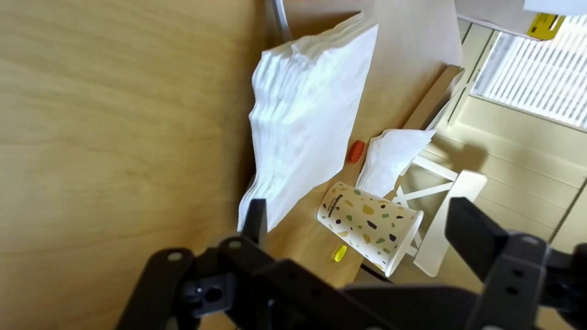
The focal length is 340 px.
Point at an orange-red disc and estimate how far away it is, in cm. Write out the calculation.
Location: (356, 151)
Endpoints: (350, 163), (361, 140)
Size in pixels = sqrt((361 - 350)^2 + (163 - 140)^2) = 25 px
Physical size: about 3.2 cm
Distance from the camera = focal length * physical size / size in pixels = 340 * 3.2 / 25 = 43.5 cm
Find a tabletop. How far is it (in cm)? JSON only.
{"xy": [115, 115], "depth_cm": 15.1}
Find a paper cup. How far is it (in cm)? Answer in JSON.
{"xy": [369, 224], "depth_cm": 38.6}
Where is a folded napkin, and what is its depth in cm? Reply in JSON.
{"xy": [394, 155], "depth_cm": 54.6}
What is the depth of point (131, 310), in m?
0.08
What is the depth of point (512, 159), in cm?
133.6
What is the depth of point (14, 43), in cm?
11.2
